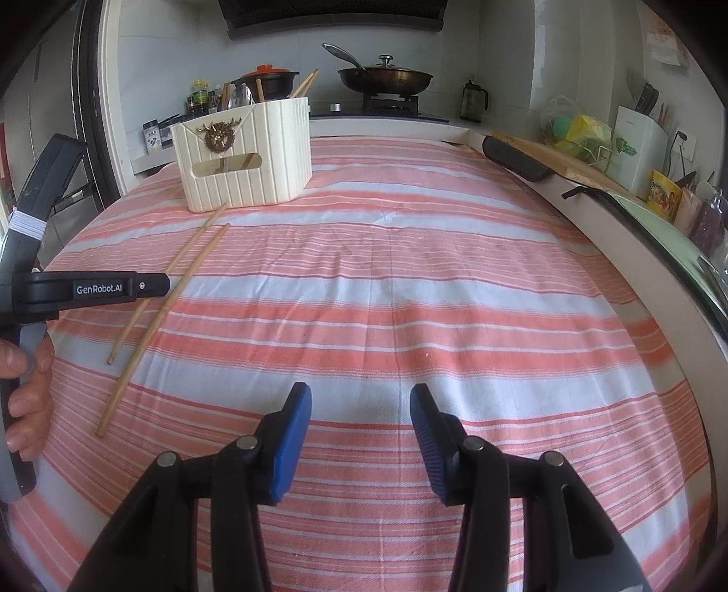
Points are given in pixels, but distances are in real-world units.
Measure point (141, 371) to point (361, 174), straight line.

0.350 metres

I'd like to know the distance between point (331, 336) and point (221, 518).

0.124 metres

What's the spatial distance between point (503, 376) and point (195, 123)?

0.374 metres

